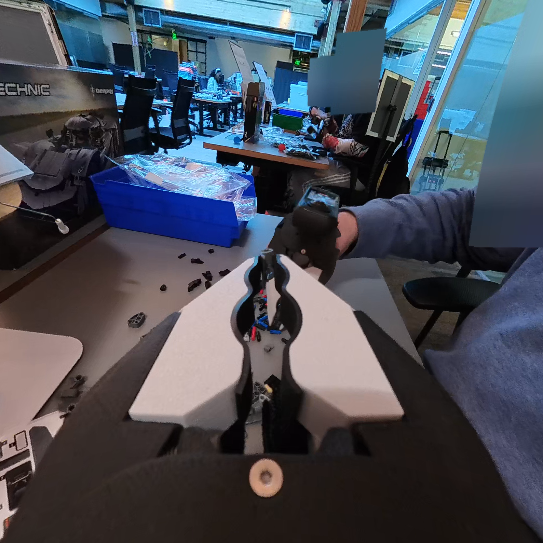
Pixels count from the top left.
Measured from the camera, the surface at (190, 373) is 2.8 inches away.
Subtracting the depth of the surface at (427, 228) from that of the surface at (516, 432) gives -7.8 inches.
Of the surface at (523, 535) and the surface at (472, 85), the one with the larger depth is the surface at (472, 85).
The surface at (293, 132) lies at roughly 104.7 inches from the camera.
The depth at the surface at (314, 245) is 14.0 inches.
